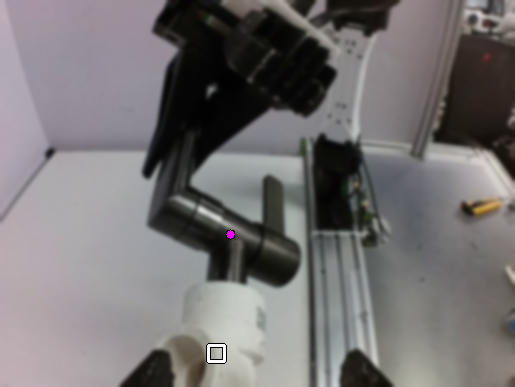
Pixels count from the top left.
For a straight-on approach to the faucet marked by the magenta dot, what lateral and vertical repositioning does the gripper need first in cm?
You'd go 1.5 cm left and 0.6 cm up.

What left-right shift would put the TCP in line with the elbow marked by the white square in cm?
I'd say 1.5 cm left.

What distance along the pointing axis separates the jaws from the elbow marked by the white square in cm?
0.5 cm from the fingertips.

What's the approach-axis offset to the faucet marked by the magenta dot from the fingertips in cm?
Approx. 6.9 cm.

